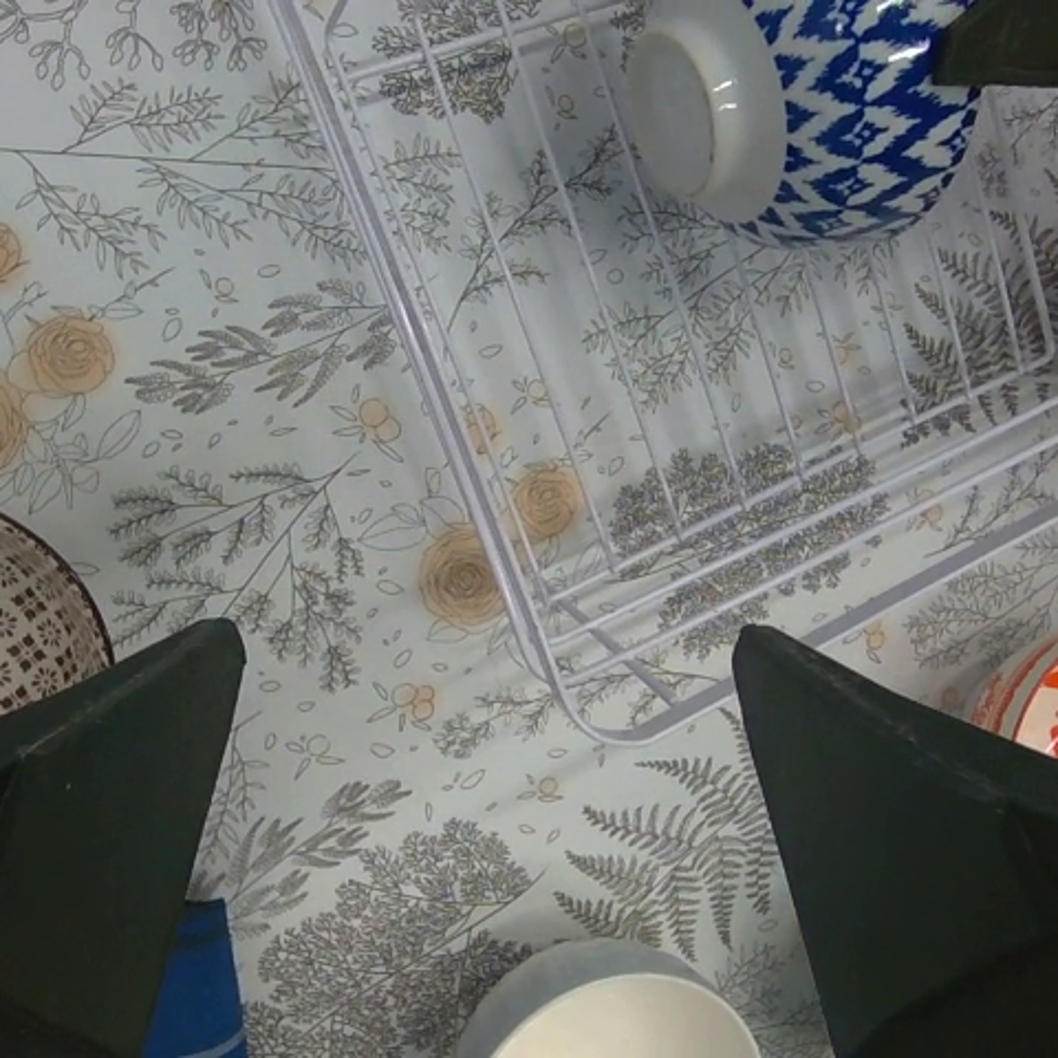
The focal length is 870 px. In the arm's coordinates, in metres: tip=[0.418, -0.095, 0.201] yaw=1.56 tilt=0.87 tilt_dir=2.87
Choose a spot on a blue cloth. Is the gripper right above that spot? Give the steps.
Blue cloth: pixel (199, 1003)
Going straight down, the gripper lands at: (355, 562)
Gap right in the image: about -0.058 m
Gap up in the image: about -0.149 m
Image right, in the arm's axes = (cos(yaw), sin(yaw)) = (cos(1.56), sin(1.56)) = (0.011, 1.000)
Image up, in the arm's axes = (-sin(yaw), cos(yaw)) = (-1.000, 0.011)
Move = gap right * image right + gap up * image up = -0.058 * (0.011, 1.000) + (-0.149) * (-1.000, 0.011) = (0.148, -0.060) m
New position = tip + move = (0.418, -0.095) + (0.148, -0.060) = (0.566, -0.155) m
Distance to move = sqrt(0.148^2 + (-0.060)^2) = 0.160 m
Lined up (within 0.02 m)? 0.160 >= 0.02, so no
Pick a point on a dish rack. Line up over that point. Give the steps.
Dish rack: pixel (739, 468)
Going straight down, the gripper lands at: (355, 562)
Gap right in the image: about 0.159 m
Gap up in the image: about 0.037 m
Image right, in the arm's axes = (cos(yaw), sin(yaw)) = (cos(1.56), sin(1.56)) = (0.011, 1.000)
Image up, in the arm's axes = (-sin(yaw), cos(yaw)) = (-1.000, 0.011)
Move = gap right * image right + gap up * image up = 0.159 * (0.011, 1.000) + 0.037 * (-1.000, 0.011) = (-0.035, 0.159) m
New position = tip + move = (0.418, -0.095) + (-0.035, 0.159) = (0.383, 0.064) m
Distance to move = sqrt((-0.035)^2 + 0.159^2) = 0.163 m
Lined up before moving (within 0.02 m)? 0.163 >= 0.02, so no
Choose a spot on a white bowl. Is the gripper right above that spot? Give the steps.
White bowl: pixel (627, 975)
Going straight down, the gripper lands at: (355, 562)
Gap right in the image: about 0.084 m
Gap up in the image: about -0.139 m
Image right, in the arm's axes = (cos(yaw), sin(yaw)) = (cos(1.56), sin(1.56)) = (0.011, 1.000)
Image up, in the arm's axes = (-sin(yaw), cos(yaw)) = (-1.000, 0.011)
Move = gap right * image right + gap up * image up = 0.084 * (0.011, 1.000) + (-0.139) * (-1.000, 0.011) = (0.140, 0.082) m
New position = tip + move = (0.418, -0.095) + (0.140, 0.082) = (0.558, -0.013) m
Distance to move = sqrt(0.140^2 + 0.082^2) = 0.162 m
Lined up (within 0.02 m)? 0.162 >= 0.02, so no
